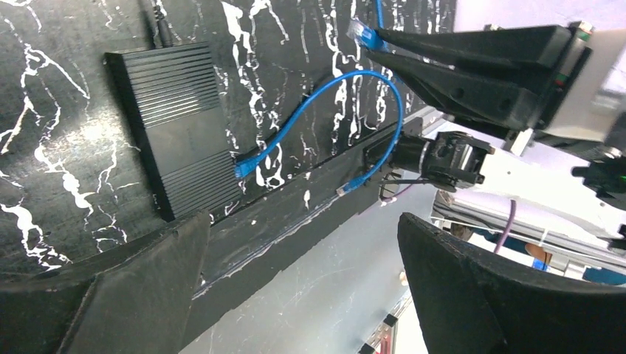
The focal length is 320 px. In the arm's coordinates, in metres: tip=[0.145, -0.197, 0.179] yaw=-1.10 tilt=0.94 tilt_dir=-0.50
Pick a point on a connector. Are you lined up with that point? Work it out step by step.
Connector: pixel (362, 33)
Going straight down, the gripper lands at: (159, 152)
Error right in the picture ≈ 0.126 m
Error up in the picture ≈ 0.082 m
Picture right, in the arm's axes = (cos(yaw), sin(yaw)) = (cos(-1.10), sin(-1.10)) = (0.454, -0.891)
Picture up, in the arm's axes = (-sin(yaw), cos(yaw)) = (0.891, 0.454)
Move = error right × picture right + error up × picture up = 0.126 × (0.454, -0.891) + 0.082 × (0.891, 0.454) = (0.130, -0.075) m
New position = tip + move = (0.145, -0.197) + (0.130, -0.075) = (0.275, -0.272) m
Length of the move = √(0.130² + (-0.075)²) = 0.150 m
Lined up (within 0.02 m)? 0.150 ≥ 0.02, so no
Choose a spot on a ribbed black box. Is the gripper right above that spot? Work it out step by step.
Ribbed black box: pixel (164, 77)
Going straight down, the gripper lands at: (159, 152)
Error right in the picture ≈ 0.013 m
Error up in the picture ≈ 0.053 m
Picture right, in the arm's axes = (cos(yaw), sin(yaw)) = (cos(-1.10), sin(-1.10)) = (0.454, -0.891)
Picture up, in the arm's axes = (-sin(yaw), cos(yaw)) = (0.891, 0.454)
Move = error right × picture right + error up × picture up = 0.013 × (0.454, -0.891) + 0.053 × (0.891, 0.454) = (0.053, 0.012) m
New position = tip + move = (0.145, -0.197) + (0.053, 0.012) = (0.198, -0.185) m
Length of the move = √(0.053² + 0.012²) = 0.054 m
Lined up (within 0.02 m)? 0.054 ≥ 0.02, so no
